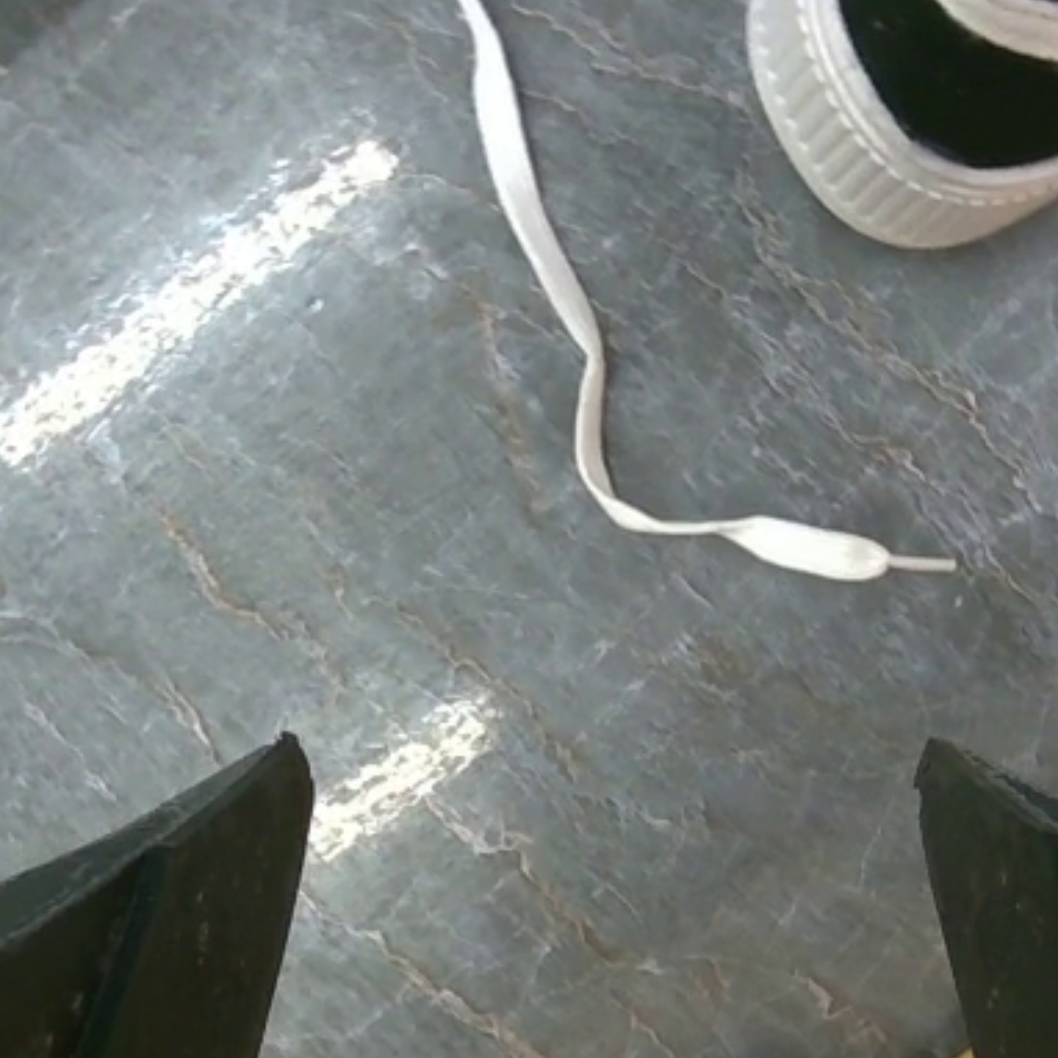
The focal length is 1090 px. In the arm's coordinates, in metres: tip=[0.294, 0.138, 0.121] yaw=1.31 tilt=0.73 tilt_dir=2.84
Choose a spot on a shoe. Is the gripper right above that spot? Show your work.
Shoe: pixel (943, 95)
Spot straight below the gripper: (602, 652)
Error right in the picture ≈ 0.057 m
Error up in the picture ≈ 0.104 m
Picture right, in the arm's axes = (cos(yaw), sin(yaw)) = (cos(1.31), sin(1.31)) = (0.258, 0.966)
Picture up, in the arm's axes = (-sin(yaw), cos(yaw)) = (-0.966, 0.258)
Move = error right · picture right + error up · picture up = 0.057 · (0.258, 0.966) + 0.104 · (-0.966, 0.258) = (-0.086, 0.082) m
New position = tip + move = (0.294, 0.138) + (-0.086, 0.082) = (0.208, 0.220) m
Length of the move = √((-0.086)² + 0.082²) = 0.119 m
Lined up (within 0.02 m)? 0.119 ≥ 0.02, so no
